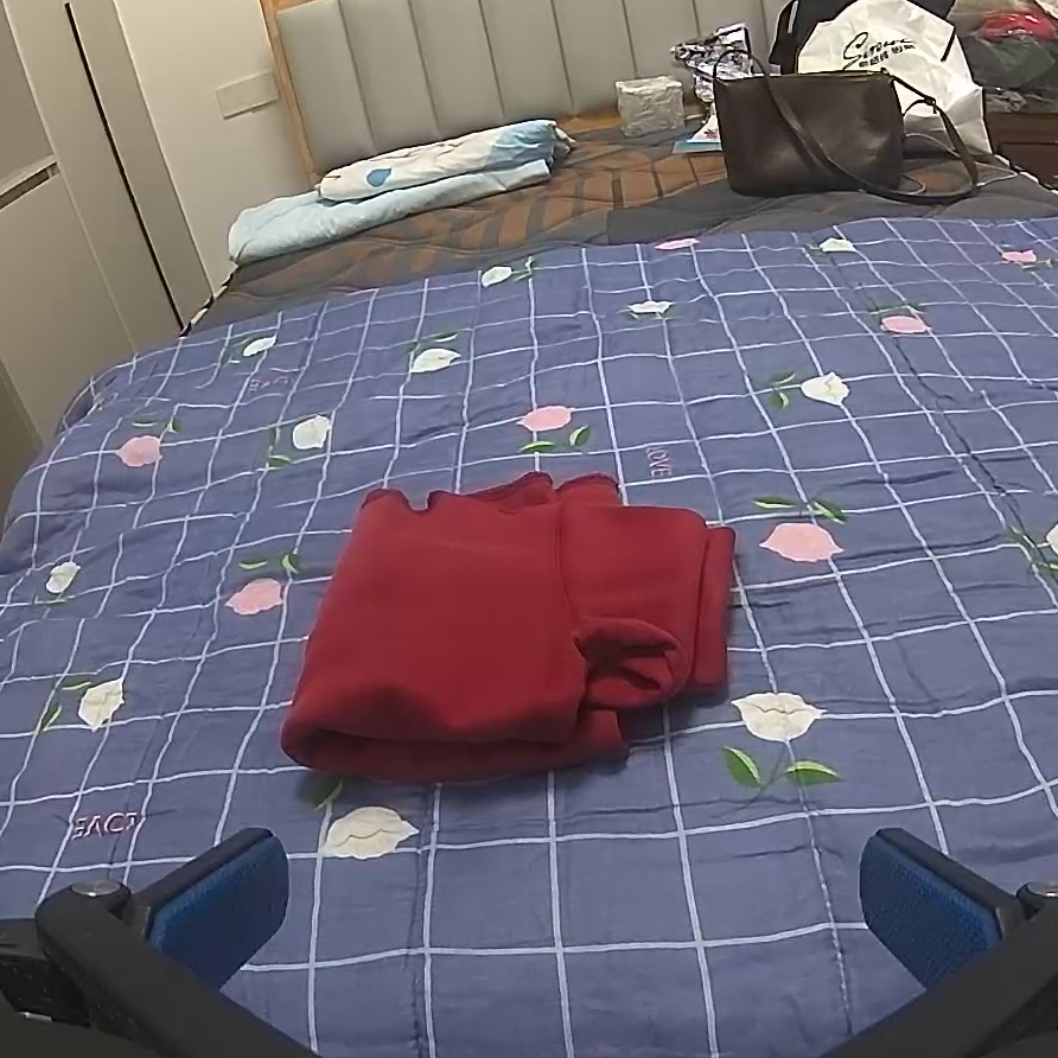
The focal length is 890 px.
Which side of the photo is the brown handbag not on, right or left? left
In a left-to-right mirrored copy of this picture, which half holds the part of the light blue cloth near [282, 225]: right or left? right
